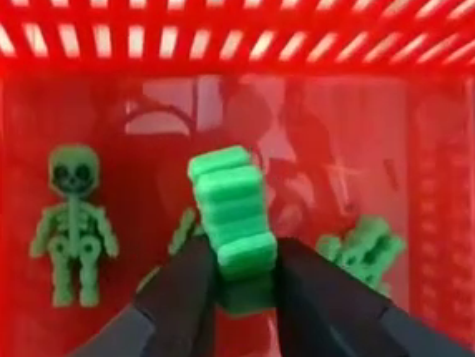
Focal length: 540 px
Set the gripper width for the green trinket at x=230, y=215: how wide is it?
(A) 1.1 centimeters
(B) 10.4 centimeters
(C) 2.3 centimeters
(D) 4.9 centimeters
A

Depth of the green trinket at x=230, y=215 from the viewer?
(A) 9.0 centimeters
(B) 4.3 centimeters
A

